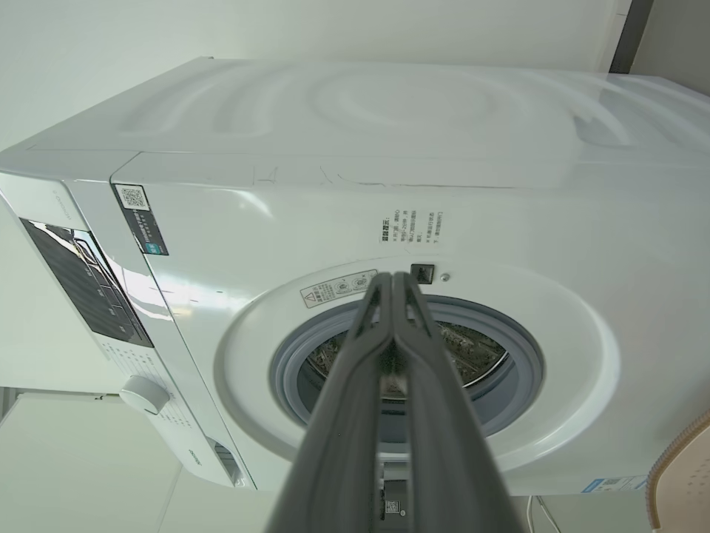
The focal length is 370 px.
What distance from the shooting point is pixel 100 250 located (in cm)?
33.0

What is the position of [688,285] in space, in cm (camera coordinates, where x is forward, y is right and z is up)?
(30.3, 30.8, -1.8)

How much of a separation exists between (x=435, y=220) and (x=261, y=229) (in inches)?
5.42

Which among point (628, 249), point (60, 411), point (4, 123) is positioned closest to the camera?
point (628, 249)

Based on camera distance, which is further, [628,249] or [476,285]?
[476,285]

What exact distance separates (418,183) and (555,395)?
1.220 feet

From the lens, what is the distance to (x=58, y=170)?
29.2 centimetres

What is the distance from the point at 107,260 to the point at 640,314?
0.499 metres

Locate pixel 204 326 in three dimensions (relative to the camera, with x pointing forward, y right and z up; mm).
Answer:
(379, -150, -59)

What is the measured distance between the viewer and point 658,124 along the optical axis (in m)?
0.390

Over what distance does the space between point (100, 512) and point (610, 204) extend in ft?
5.270

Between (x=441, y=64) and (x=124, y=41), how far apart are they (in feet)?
1.994

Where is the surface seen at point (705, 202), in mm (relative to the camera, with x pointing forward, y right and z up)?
(254, 275, 50)

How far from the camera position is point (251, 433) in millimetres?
534

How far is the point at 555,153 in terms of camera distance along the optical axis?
0.313 metres

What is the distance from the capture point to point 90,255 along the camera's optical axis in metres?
0.338

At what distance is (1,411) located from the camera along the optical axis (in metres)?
1.488

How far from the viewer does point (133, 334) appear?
1.335 ft

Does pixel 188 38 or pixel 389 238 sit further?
pixel 188 38

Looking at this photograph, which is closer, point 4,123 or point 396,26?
point 396,26

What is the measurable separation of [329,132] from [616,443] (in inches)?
22.75

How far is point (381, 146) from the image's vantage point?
32.5 cm

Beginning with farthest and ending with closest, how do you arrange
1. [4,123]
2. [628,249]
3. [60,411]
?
[60,411] → [4,123] → [628,249]
